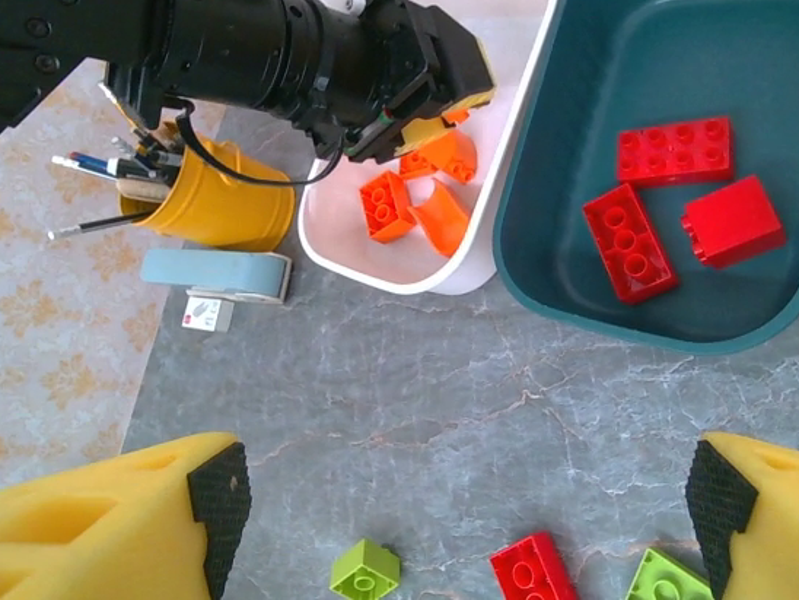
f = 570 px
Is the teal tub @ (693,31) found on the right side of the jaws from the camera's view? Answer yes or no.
yes

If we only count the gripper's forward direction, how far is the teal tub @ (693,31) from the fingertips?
About 320 millimeters.

